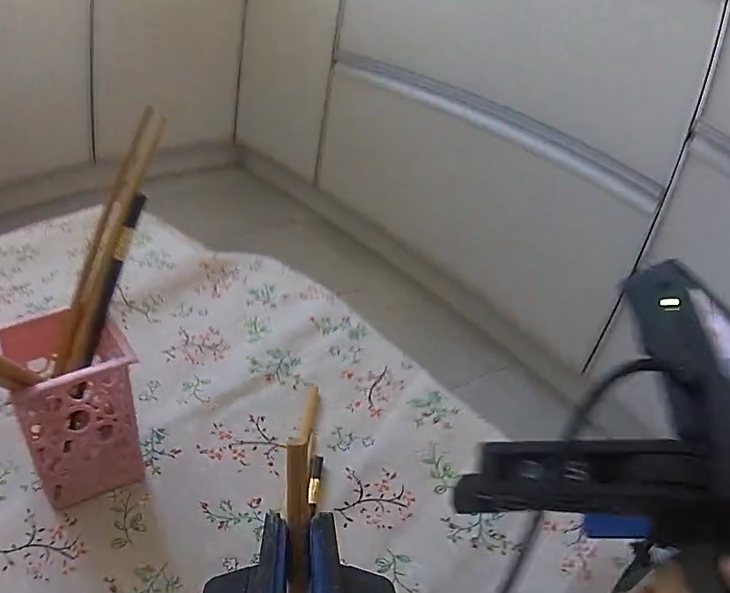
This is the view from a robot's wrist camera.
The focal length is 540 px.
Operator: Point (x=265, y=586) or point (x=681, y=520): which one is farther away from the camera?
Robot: point (x=681, y=520)
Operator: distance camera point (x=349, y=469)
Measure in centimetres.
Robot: 36.0
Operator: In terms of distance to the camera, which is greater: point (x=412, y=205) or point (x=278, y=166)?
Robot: point (x=278, y=166)
